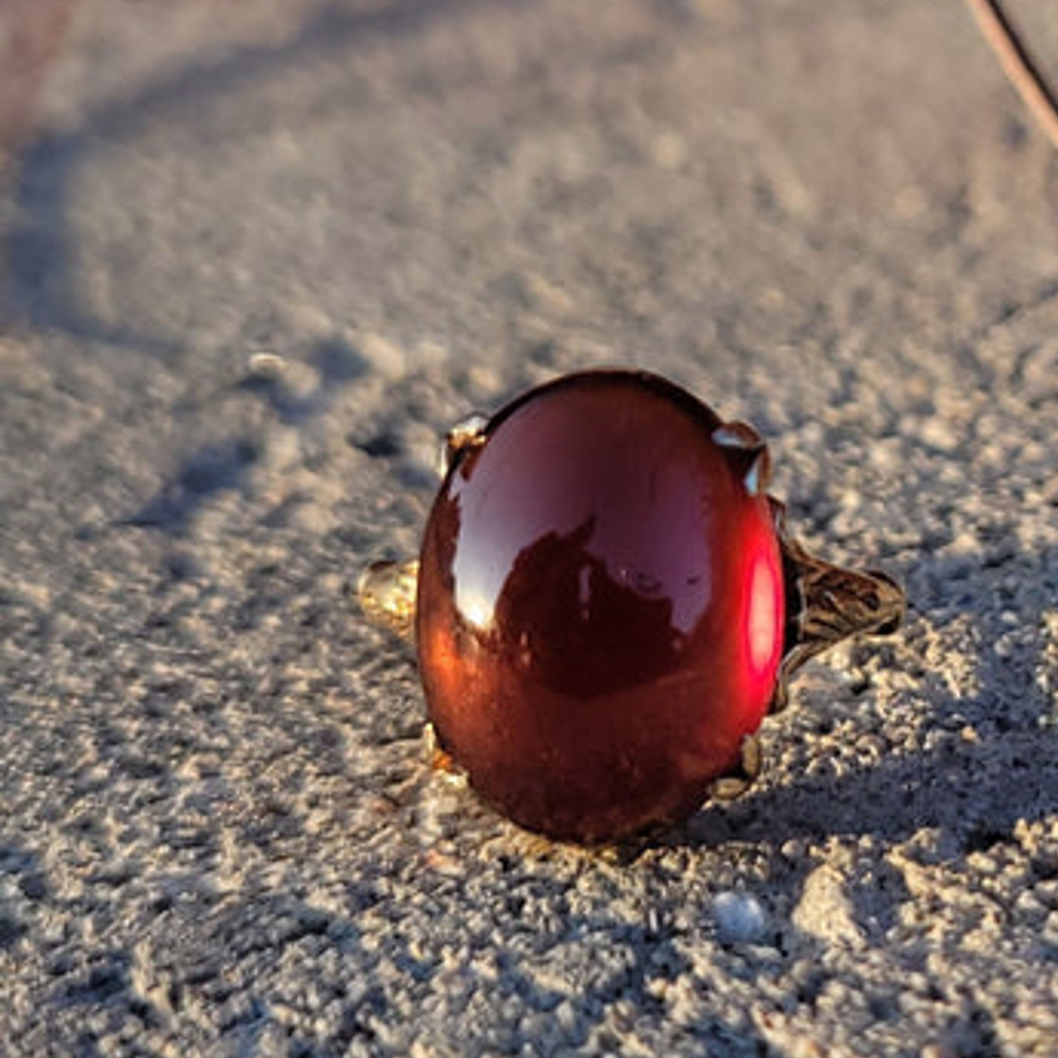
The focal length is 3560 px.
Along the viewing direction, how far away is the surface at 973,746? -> Depth: 13.6 centimeters.
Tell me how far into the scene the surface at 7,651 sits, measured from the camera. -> Close to 14.7 centimeters.
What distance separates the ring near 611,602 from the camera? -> Depth: 12.2 centimeters.
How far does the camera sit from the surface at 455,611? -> Maybe 12.4 centimeters.
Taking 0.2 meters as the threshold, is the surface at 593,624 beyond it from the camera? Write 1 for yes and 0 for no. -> 0
